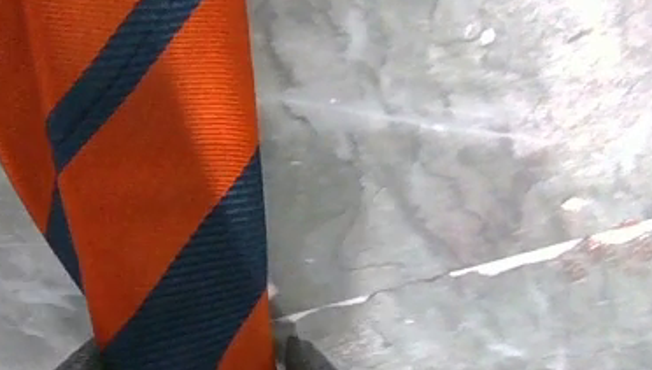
Q1. Say the depth of the surface at <619, 325>. Report lengths in centimeters.
A1. 15.8 cm.

Q2. Check whether the distance from the camera to the surface at <612, 62> is below 20 cm.
A2. Yes.

Q3. Which of the surface at <148, 239> and the surface at <391, 305> is the camera farther from?
A3. The surface at <391, 305>.

Q4. Let me know the depth of the surface at <477, 60>. Report lengths in centimeters.
A4. 13.6 cm.

